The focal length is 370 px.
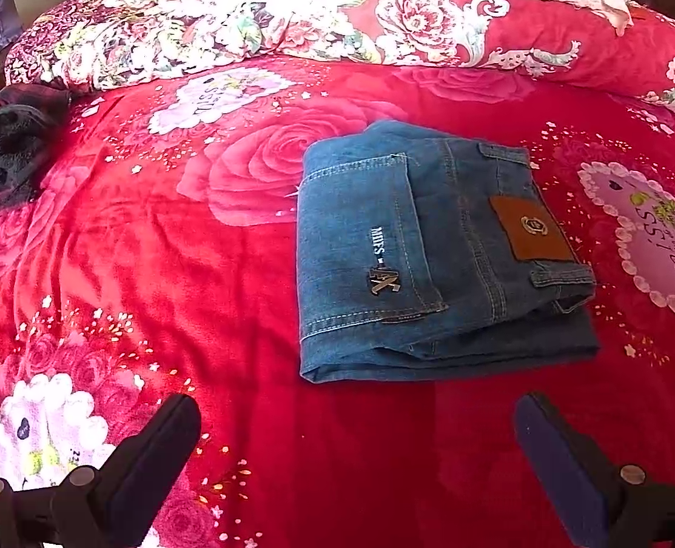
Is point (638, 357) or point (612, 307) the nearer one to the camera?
point (638, 357)

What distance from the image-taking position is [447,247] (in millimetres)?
240

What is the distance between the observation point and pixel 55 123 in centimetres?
48.7

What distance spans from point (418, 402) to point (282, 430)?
3.35 inches

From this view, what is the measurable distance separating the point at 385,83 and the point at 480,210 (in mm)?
312

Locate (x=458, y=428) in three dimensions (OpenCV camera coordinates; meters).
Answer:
(0.073, 0.093, 0.204)

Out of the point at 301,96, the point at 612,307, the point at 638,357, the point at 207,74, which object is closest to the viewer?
the point at 638,357

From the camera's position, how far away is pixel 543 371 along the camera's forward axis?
0.22 m

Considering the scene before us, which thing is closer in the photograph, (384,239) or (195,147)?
(384,239)

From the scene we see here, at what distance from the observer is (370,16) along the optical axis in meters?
0.48

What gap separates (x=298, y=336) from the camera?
25.1 cm

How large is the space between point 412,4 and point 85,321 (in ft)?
2.01

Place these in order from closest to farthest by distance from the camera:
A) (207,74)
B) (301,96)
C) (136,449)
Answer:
(136,449) → (301,96) → (207,74)

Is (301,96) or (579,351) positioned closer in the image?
(579,351)

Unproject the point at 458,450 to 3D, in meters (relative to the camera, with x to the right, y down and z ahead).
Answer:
(0.071, 0.104, 0.196)

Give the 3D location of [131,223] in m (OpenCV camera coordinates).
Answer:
(-0.211, -0.052, 0.338)

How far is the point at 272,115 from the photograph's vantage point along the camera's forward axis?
1.459 ft

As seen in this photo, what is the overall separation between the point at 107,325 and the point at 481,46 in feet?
2.04

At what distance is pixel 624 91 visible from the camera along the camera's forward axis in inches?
19.31

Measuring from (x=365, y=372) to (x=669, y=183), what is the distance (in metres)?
0.50

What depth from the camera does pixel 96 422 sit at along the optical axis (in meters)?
0.21

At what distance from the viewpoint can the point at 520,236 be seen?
25.7 cm

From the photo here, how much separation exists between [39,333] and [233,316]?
0.678 ft
